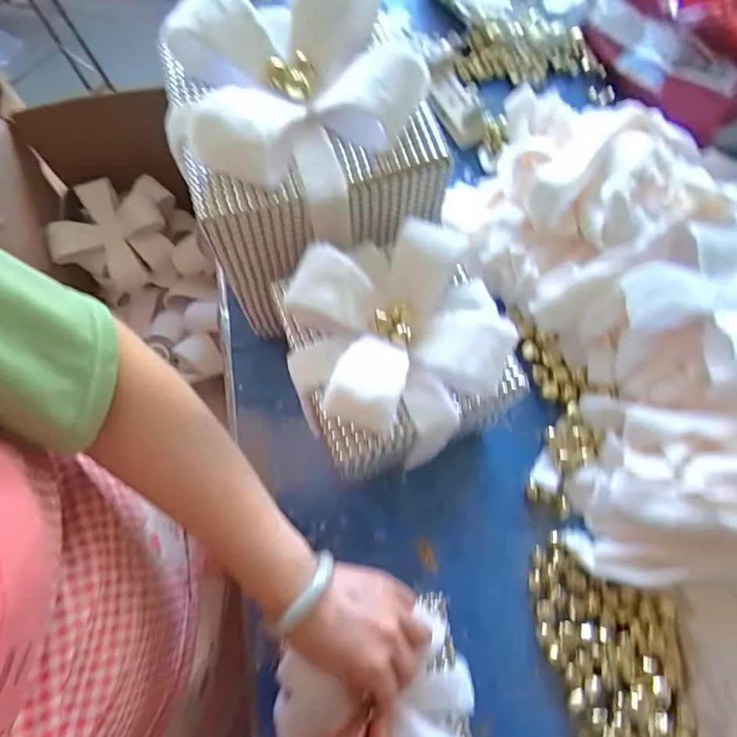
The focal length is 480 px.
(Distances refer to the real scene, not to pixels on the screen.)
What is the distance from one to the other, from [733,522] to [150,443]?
578 millimetres

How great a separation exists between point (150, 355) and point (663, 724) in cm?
66.7

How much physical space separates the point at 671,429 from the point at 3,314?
0.661 meters

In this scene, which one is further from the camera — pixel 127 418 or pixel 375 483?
pixel 375 483

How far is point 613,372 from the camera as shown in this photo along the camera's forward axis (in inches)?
26.36

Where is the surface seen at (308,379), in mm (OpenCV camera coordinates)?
(-59, 10, 477)

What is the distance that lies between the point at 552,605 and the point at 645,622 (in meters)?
0.109

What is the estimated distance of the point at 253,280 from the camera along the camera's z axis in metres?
0.576

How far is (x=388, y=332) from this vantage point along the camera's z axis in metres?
0.471

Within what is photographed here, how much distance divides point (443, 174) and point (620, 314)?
323mm

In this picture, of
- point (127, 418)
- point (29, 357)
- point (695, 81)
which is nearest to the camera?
point (29, 357)

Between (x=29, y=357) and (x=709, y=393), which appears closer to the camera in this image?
(x=29, y=357)

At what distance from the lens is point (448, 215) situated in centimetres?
76.2

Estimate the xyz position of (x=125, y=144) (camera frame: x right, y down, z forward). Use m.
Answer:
(-0.627, -0.579, 1.243)

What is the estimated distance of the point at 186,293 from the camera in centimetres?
131.0

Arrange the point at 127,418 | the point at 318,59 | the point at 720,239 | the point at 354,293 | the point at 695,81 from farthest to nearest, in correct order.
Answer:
the point at 695,81 → the point at 720,239 → the point at 318,59 → the point at 354,293 → the point at 127,418

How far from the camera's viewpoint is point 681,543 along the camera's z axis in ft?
1.824

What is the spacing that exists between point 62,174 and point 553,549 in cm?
148.1

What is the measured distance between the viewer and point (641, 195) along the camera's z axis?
2.291ft

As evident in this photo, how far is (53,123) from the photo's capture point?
1237 mm

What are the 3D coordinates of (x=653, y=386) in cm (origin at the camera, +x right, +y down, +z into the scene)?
(38.3, 2.4, 64.7)

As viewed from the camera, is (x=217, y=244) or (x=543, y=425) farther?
(x=543, y=425)

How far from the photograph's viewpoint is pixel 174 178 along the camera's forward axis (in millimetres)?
1296
